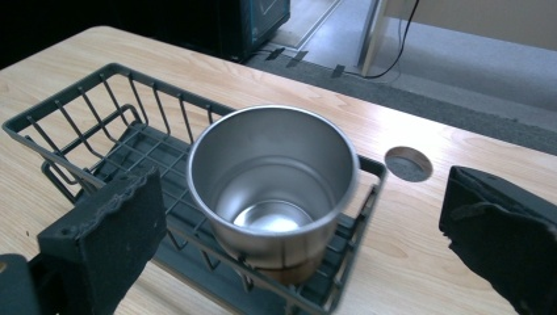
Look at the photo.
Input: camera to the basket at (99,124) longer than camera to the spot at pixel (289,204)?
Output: Yes.
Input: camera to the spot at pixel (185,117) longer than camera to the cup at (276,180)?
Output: Yes.
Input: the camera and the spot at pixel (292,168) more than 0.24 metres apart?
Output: No.
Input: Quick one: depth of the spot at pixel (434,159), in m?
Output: 0.309 metres, roughly.
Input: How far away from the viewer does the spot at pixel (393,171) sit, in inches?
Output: The depth is 12.3 inches.
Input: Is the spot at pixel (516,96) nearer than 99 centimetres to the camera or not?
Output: No.
